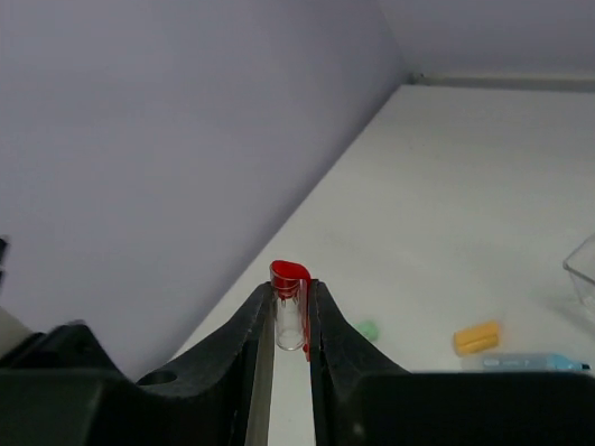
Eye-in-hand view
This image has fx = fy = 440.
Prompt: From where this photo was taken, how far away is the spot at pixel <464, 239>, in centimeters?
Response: 50.7 cm

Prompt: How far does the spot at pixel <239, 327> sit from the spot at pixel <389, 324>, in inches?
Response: 16.4 in

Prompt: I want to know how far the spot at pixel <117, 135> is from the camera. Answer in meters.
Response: 0.590 m

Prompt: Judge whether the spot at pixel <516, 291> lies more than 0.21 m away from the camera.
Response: yes

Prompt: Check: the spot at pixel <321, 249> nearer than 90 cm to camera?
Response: yes

